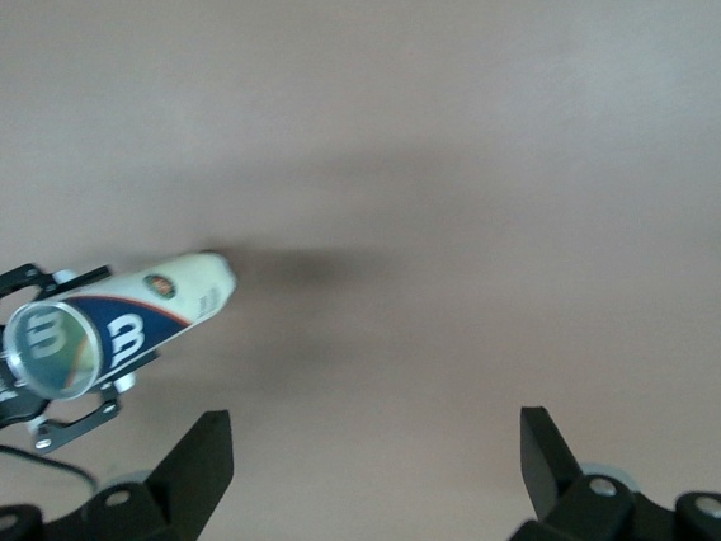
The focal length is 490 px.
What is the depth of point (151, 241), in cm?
55.7
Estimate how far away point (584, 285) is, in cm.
49.6
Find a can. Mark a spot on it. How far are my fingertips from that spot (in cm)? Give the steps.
Where the fingertips would meet: pixel (376, 417), depth ~ 16.4 cm
Can: pixel (69, 340), depth ~ 38.3 cm
Forward = object depth - fingertip depth = 38.3 - 16.4 = 21.9 cm
Right of the fingertips ~ -25.7 cm
Down from the fingertips ~ 2.1 cm
Distance = sqrt(forward**2 + right**2 + down**2) = sqrt(21.9**2 + (-25.7)**2 + 2.1**2) = 33.8 cm
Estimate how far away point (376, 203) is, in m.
0.509
